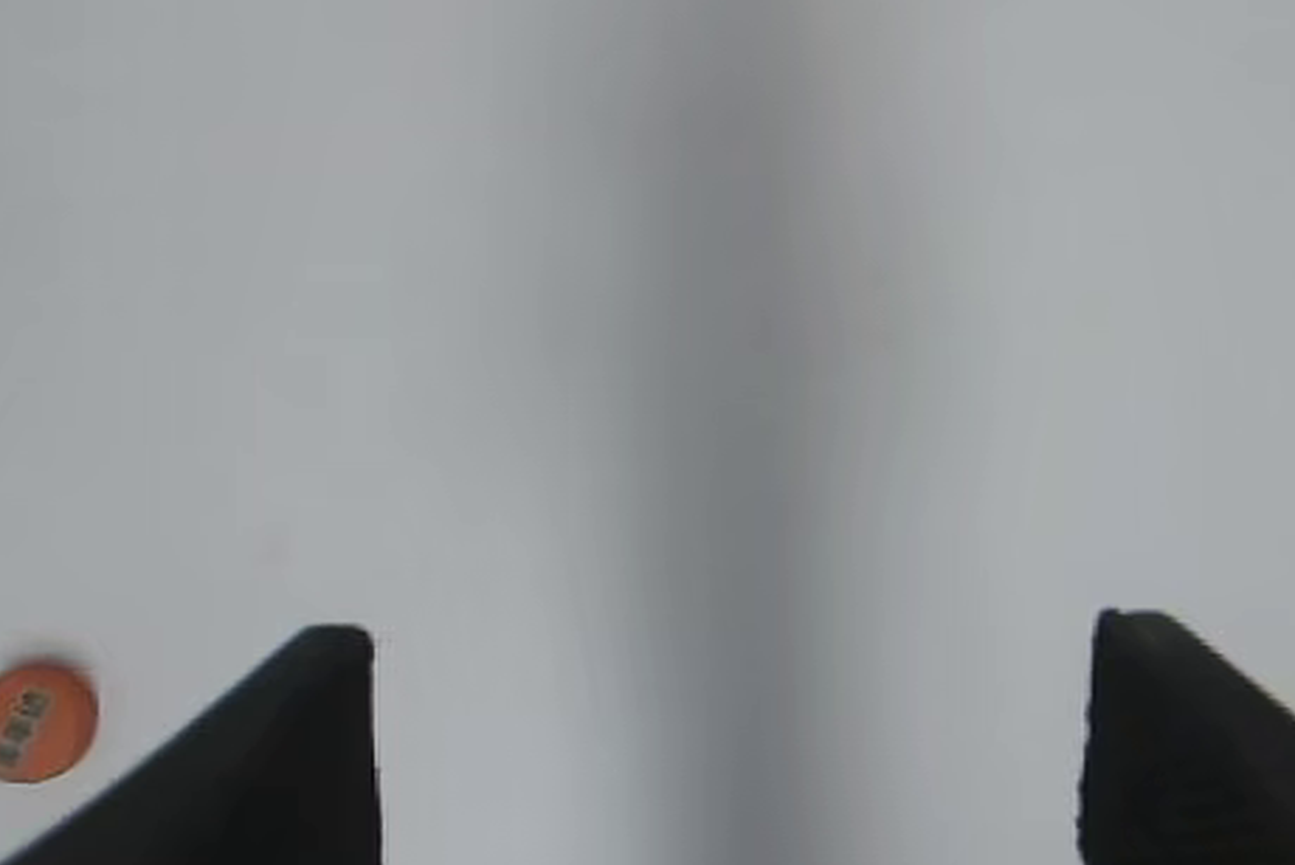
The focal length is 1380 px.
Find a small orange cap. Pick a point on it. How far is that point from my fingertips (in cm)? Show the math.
Where the fingertips would meet: pixel (742, 727), depth ≈ 12.1 cm
Small orange cap: pixel (32, 717), depth ≈ 35.1 cm
Ahead = object depth - fingertip depth = 35.1 - 12.1 = 23.0 cm
Right of the fingertips ≈ -18.1 cm
Down from the fingertips ≈ 4.5 cm
Distance = √(ahead² + right² + down²) = √(23.0² + (-18.1)² + 4.5²) = 29.6 cm
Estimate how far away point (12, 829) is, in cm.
36.0
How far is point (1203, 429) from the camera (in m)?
0.396
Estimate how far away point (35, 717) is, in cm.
35.1
